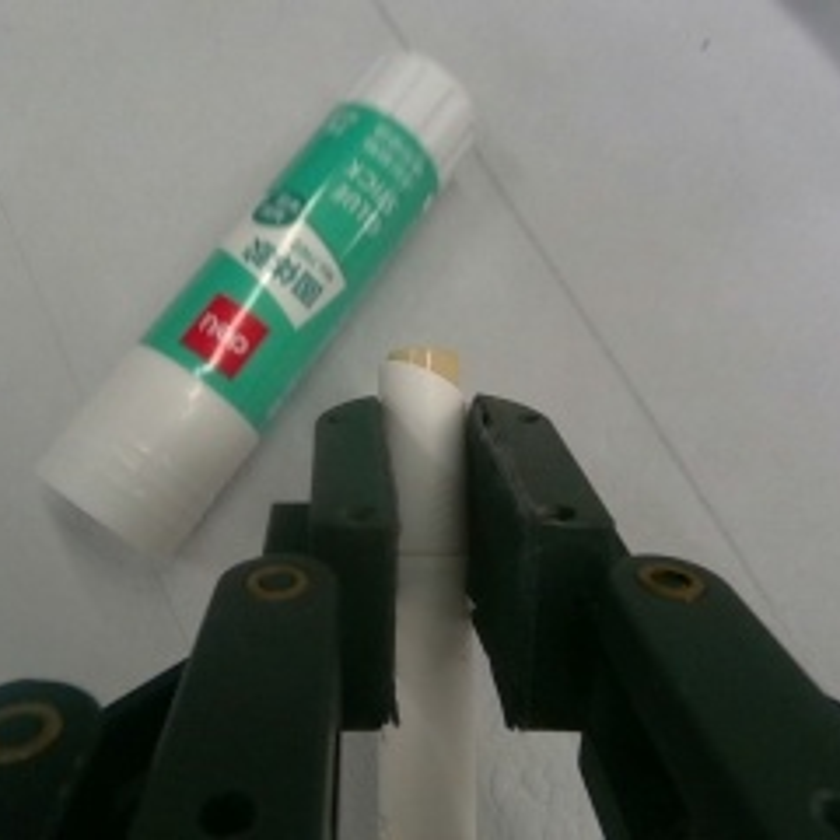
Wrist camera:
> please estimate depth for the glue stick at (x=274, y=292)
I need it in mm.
Close to 120mm.
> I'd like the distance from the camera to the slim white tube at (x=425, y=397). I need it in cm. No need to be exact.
Maybe 9cm.
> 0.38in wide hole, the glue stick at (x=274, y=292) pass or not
no
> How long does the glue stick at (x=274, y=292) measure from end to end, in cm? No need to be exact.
It measures roughly 10cm.
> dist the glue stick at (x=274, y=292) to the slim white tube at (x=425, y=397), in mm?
Somewhere around 38mm.
